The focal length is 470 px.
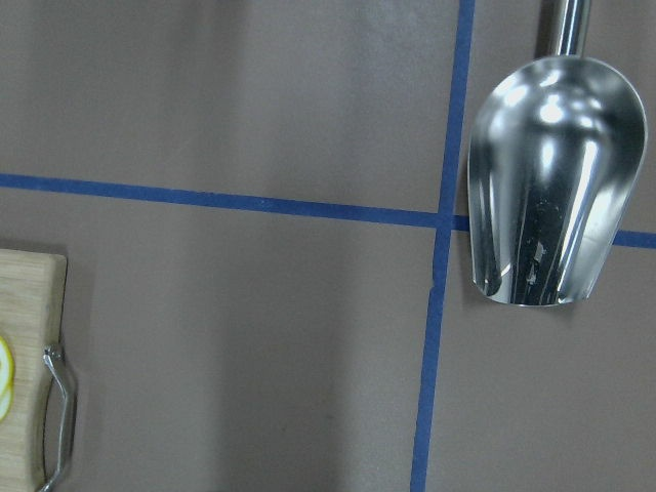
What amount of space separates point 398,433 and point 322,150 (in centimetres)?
19.6

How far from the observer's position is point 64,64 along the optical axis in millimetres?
340

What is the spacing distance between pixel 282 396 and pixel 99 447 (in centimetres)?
13.7

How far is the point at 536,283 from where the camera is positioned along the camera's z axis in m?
0.29

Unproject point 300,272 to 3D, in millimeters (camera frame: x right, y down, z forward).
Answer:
(-19, 19, 323)

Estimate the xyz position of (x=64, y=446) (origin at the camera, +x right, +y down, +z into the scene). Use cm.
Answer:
(-18.9, 14.4, 33.6)

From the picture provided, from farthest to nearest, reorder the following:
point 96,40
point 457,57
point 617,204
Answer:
point 96,40 → point 457,57 → point 617,204

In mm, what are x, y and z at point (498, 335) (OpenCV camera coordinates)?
(111, 60, 310)

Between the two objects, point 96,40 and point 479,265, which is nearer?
point 479,265

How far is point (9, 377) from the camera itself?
31.9 centimetres

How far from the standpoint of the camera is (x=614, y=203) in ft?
0.90

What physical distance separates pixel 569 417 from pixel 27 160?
1.357 ft

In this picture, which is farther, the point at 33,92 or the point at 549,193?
the point at 33,92

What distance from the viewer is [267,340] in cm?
32.5

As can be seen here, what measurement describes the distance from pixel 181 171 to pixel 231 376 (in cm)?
14.7

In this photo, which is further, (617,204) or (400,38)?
(400,38)

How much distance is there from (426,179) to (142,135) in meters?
0.20

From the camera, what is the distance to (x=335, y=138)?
1.053ft

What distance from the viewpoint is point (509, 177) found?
0.29 m

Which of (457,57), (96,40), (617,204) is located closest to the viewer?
(617,204)

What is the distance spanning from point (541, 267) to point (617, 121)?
0.09 meters

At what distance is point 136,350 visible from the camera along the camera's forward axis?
33.3cm

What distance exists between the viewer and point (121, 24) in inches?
13.25
